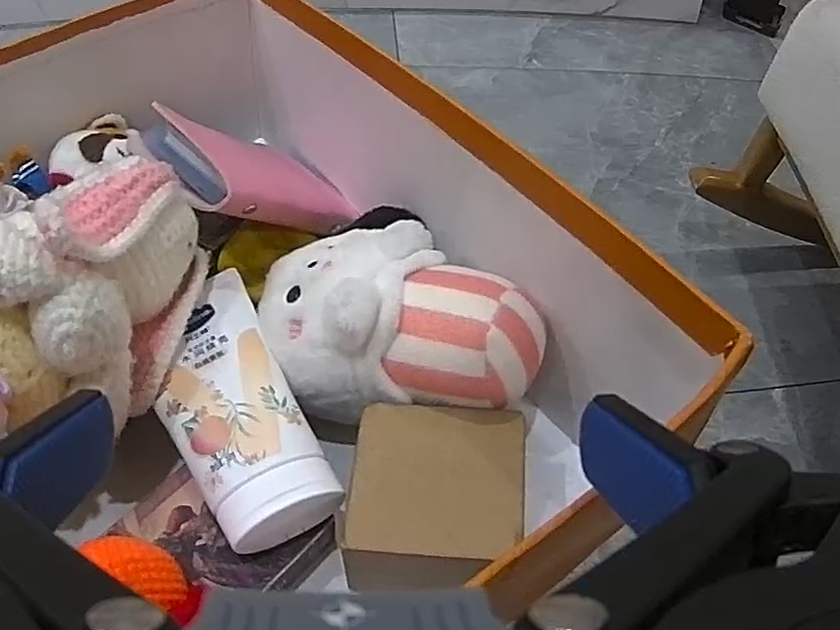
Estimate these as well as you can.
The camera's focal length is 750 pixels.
<question>Pulling the orange ball at column 136, row 563 toward the side edge of the photo it's closest to: left or right?</question>
<answer>left</answer>
<question>Sharing only one half of the picture, right or left, which half would mostly leave out the orange ball at column 136, row 563?</question>
<answer>right</answer>
<question>If you subtract the horizontal image position of the crocheted bunny at column 81, row 276 from that of the cream tube at column 253, row 429, measured from the left edge, is the result positive?</question>
<answer>yes</answer>
<question>Tracing a straight line with your finger from the cream tube at column 253, row 429 toward the crocheted bunny at column 81, row 276, do you move right or left?</question>
<answer>left</answer>
